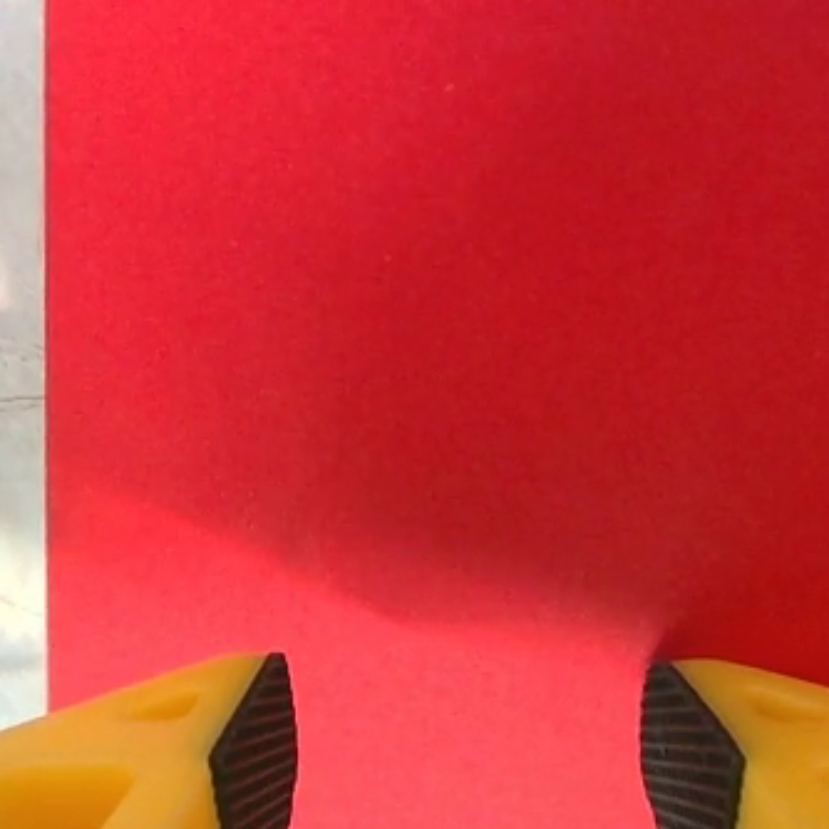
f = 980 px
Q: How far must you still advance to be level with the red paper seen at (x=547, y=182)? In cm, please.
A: 0.6 cm
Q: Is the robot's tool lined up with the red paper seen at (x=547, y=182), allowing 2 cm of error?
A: no
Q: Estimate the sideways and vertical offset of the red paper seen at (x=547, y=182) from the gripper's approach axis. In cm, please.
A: right by 0.5 cm; up by 4.9 cm
